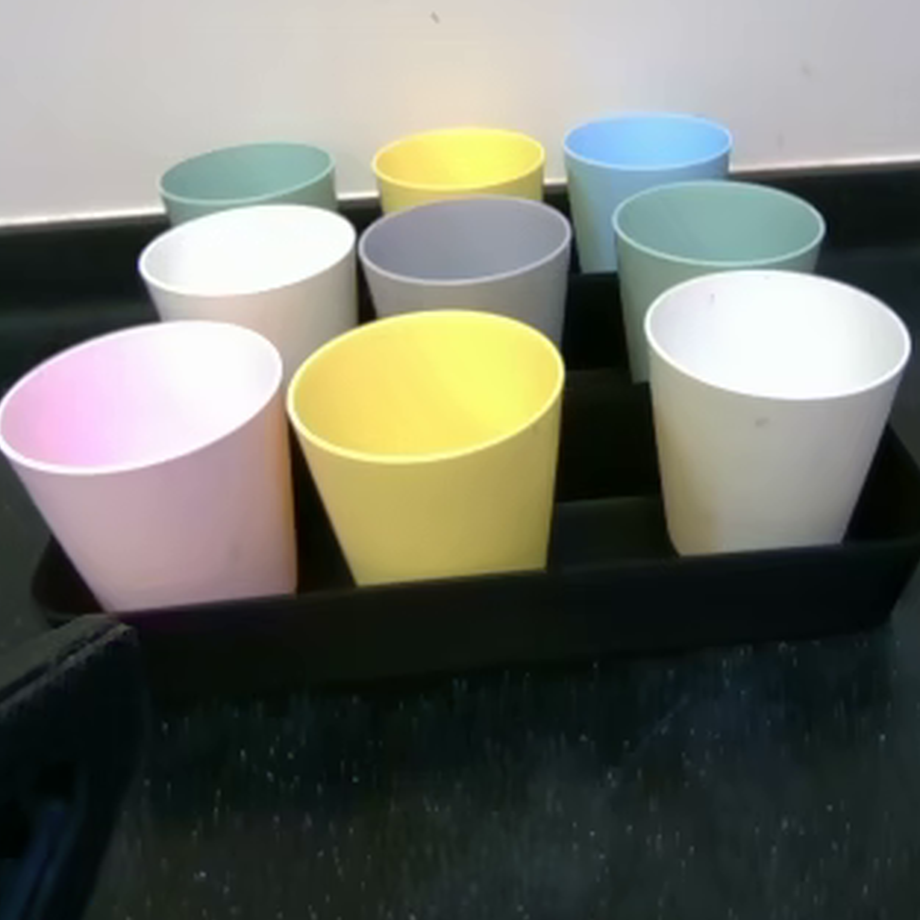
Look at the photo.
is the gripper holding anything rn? No, nothing visible
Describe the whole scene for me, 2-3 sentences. A black tray on a dark, speckled countertop holds nine open cups in pink, yellow, white, grey, green and blue. A pale wall runs behind it. Part of a dark gripper shows at the lower left.
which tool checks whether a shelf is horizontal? A spirit level
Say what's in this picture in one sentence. Several plastic-looking cups in different colours stand in rows in a black tray on a dark speckled surface.
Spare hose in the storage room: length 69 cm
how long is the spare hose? 69 cm
I'm wondering whether the white cup located at (780, 407) is less wide than 8 cm. True or false? True
